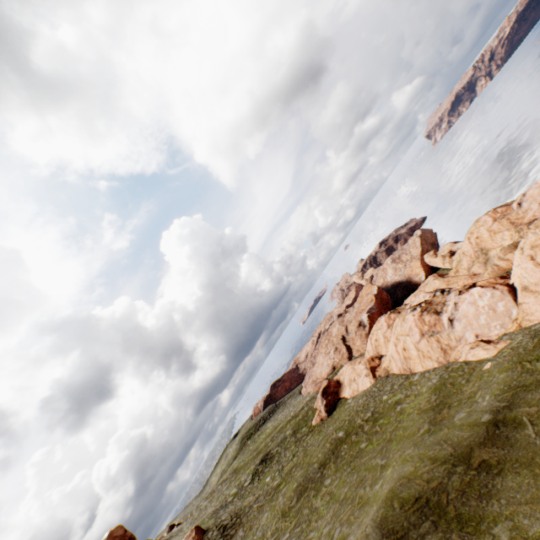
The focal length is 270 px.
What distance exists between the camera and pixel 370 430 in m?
29.4

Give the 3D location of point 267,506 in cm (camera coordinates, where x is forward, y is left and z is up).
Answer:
(3195, 35, -2801)

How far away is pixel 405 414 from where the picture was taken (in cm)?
2653

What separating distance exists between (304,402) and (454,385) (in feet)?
154

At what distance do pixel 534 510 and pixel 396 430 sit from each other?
52.3 feet

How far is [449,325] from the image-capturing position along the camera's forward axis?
1194 inches

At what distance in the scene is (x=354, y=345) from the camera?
69.0 metres

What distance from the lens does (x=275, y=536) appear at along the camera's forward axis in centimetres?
2548

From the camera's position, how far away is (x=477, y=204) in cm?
7875

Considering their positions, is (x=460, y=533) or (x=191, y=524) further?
(x=191, y=524)

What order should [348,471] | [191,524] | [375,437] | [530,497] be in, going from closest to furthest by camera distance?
1. [530,497]
2. [348,471]
3. [375,437]
4. [191,524]

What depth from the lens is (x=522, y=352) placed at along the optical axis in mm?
20594

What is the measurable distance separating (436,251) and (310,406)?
174ft

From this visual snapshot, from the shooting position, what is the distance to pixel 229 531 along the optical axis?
32.7 metres

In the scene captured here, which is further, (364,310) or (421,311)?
(364,310)

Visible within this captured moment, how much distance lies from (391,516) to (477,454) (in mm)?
5654

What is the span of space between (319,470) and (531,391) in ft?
75.2

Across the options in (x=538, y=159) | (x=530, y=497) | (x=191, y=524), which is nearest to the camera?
(x=530, y=497)

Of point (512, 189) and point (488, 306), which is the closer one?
point (488, 306)

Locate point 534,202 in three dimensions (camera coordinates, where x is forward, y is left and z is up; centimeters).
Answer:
(4216, -4130, 1060)

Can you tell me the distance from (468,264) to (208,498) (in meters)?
66.5

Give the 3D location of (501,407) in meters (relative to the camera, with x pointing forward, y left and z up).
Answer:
(16.72, -14.34, -8.49)

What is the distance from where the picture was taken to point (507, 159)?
7906cm
